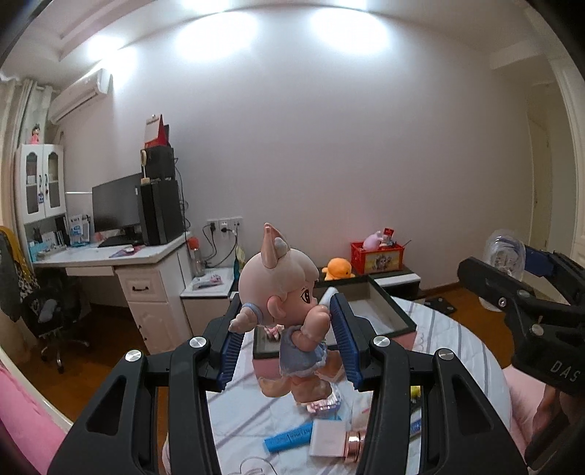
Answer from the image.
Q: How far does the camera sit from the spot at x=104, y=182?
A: roughly 135 centimetres
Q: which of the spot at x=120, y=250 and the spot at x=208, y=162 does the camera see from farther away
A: the spot at x=208, y=162
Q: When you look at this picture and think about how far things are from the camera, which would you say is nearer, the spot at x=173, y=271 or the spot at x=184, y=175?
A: the spot at x=173, y=271
